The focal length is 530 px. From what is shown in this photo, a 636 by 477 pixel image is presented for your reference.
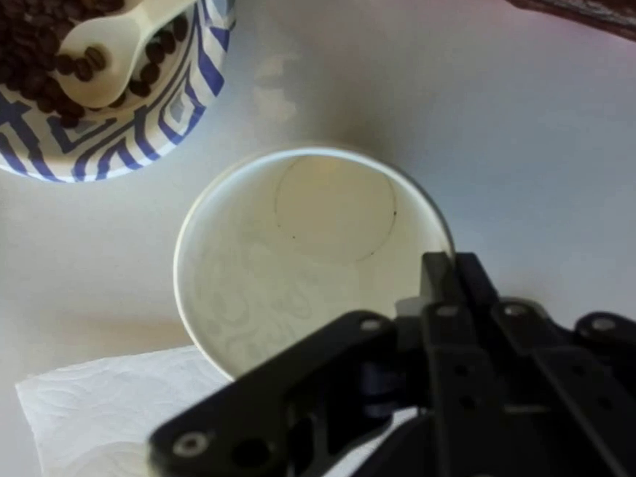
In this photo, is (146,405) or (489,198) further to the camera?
(146,405)

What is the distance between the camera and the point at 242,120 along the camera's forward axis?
10.66 inches

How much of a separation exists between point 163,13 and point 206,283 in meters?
0.12

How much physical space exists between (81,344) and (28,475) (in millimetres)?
98

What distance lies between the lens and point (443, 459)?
0.07 meters

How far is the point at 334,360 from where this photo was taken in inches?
4.19

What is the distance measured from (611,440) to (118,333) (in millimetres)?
278

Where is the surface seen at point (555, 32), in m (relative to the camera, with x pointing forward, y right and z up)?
(0.254, 0.116, 0.100)

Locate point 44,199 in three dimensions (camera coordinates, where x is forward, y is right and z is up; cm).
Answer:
(28.6, -14.1, 2.0)

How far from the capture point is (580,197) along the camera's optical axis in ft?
0.91

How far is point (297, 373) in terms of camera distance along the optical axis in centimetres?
10.2

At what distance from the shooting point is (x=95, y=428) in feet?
1.01

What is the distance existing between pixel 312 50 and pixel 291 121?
35mm

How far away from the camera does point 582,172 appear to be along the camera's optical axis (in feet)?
0.89

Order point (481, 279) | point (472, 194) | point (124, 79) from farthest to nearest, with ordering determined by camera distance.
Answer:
point (472, 194) → point (124, 79) → point (481, 279)

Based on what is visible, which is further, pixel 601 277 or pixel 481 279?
pixel 601 277

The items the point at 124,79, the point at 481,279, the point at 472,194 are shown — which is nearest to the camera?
the point at 481,279

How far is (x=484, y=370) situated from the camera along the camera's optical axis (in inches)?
3.76

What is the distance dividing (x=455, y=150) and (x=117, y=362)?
0.22 m

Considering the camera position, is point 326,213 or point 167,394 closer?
point 326,213

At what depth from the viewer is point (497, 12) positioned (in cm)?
25.2

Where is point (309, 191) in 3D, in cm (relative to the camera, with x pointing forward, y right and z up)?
(26.0, -0.4, 2.3)

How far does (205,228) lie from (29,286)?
0.502 feet
